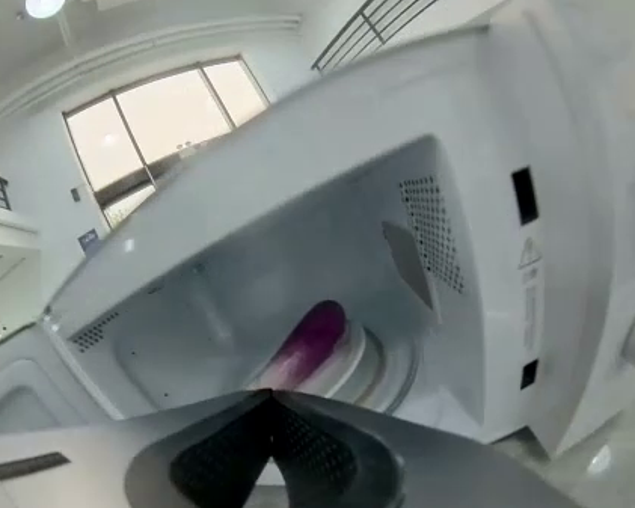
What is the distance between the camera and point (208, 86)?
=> Approximately 3.312 metres.
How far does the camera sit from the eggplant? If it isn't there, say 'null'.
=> Approximately 0.225 metres.
